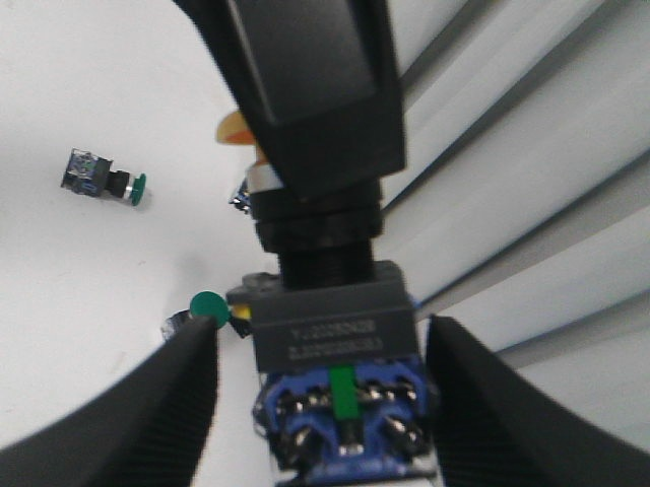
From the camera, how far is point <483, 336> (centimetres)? about 51.9 cm
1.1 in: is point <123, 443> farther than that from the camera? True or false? true
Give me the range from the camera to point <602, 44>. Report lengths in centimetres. about 42.1 cm
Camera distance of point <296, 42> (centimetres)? about 8.9 cm
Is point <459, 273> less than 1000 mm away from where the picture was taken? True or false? true
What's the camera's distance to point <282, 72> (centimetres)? about 9.0 cm
